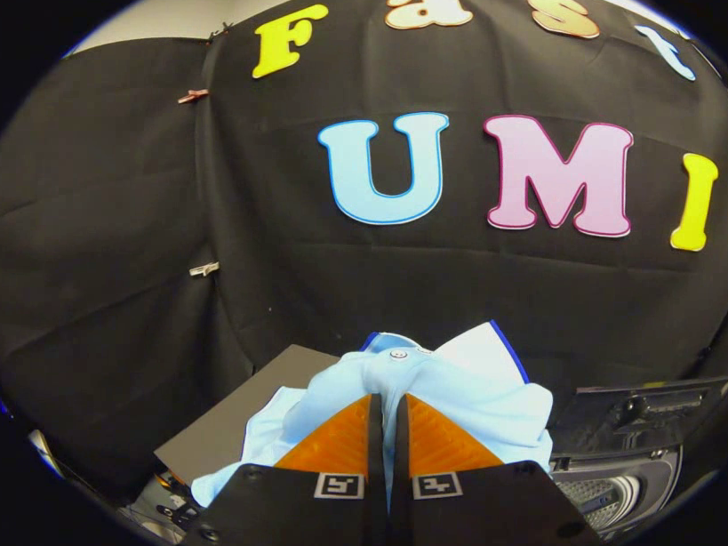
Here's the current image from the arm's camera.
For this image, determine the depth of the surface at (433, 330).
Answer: Roughly 31.8 inches.
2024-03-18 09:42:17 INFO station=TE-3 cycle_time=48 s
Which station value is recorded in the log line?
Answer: The recorded station value is TE-3.
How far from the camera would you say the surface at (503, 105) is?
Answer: Roughly 19.4 inches.
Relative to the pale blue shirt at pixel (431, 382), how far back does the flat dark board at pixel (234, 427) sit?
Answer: Roughly 5.7 inches.
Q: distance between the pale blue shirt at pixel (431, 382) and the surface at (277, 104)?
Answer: Roughly 36.2 inches.
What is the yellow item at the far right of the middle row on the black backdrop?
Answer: The letter I
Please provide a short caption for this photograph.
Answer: Gripper before crumpled fabric and colourful letters
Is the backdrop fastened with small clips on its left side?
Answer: Yes, it is.
